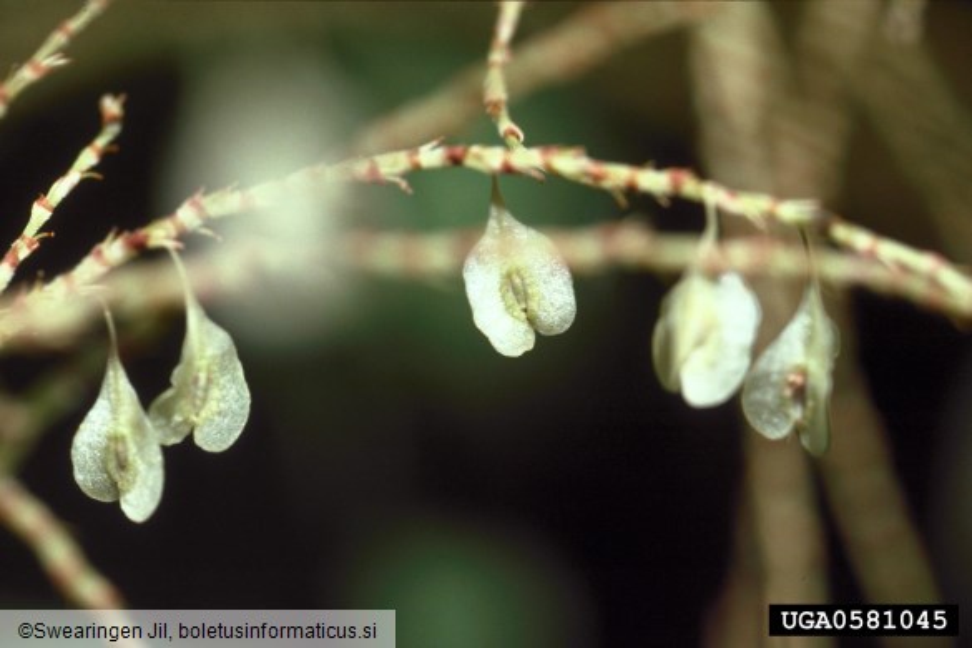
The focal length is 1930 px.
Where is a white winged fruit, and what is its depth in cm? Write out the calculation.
Position in the image: (118, 447)
Endpoints: (108, 316), (132, 520)
Apparent size = sqrt((132 - 108)**2 + (520 - 316)**2) = 205 px
Physical size ~ 1.0 cm
Distance = focal length * physical size / apparent size = 1930 * 1.0 / 205 = 9.4 cm
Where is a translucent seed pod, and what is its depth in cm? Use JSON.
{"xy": [705, 329], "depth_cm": 9.4}
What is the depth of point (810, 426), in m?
0.096
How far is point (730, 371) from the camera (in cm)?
9.4
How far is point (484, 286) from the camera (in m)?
0.096
